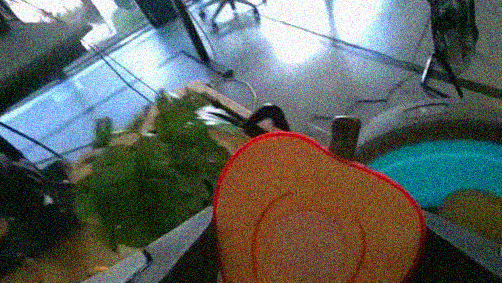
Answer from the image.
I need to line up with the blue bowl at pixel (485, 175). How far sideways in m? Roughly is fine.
right 0.13 meters
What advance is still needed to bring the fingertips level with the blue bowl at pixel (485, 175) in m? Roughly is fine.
roughly 0.12 meters
